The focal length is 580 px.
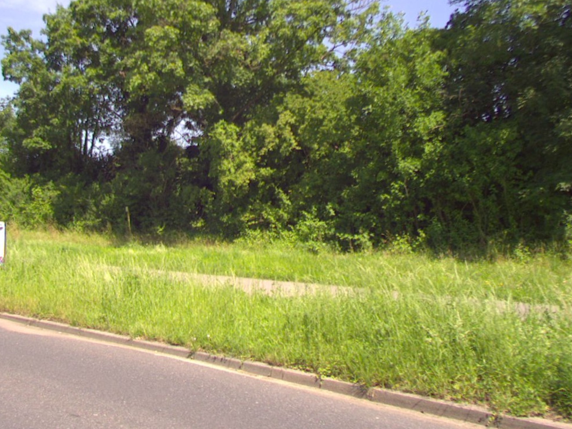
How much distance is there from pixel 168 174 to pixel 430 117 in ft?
40.9

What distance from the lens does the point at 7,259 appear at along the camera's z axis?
414 inches

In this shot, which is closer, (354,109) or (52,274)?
(52,274)

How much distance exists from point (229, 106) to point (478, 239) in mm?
11349

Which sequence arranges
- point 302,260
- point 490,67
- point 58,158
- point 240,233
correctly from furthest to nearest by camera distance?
point 58,158, point 240,233, point 490,67, point 302,260

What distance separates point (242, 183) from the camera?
21881 mm

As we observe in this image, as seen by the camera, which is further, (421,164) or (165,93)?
(165,93)

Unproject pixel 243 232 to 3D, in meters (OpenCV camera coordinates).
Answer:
(-1.65, 0.66, 22.43)

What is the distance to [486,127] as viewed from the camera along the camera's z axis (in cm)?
1738

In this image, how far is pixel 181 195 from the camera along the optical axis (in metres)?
25.2

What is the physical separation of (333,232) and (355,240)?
33.9 inches

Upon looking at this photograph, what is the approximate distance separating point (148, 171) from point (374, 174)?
11.5 meters

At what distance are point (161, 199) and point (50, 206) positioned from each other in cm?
786

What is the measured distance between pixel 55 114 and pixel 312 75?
60.9ft

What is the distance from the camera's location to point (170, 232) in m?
24.6

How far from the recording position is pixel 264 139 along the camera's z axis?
869 inches

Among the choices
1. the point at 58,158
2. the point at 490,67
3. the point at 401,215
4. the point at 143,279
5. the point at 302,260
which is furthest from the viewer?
the point at 58,158

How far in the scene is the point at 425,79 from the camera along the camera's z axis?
63.8 feet

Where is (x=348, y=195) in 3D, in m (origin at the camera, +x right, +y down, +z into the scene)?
(1.98, -0.62, 19.84)

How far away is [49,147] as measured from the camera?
115ft

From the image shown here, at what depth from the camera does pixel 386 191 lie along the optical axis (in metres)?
19.2

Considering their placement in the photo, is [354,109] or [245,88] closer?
[354,109]

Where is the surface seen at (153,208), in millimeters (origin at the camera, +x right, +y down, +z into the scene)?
(-5878, -267, 25508)
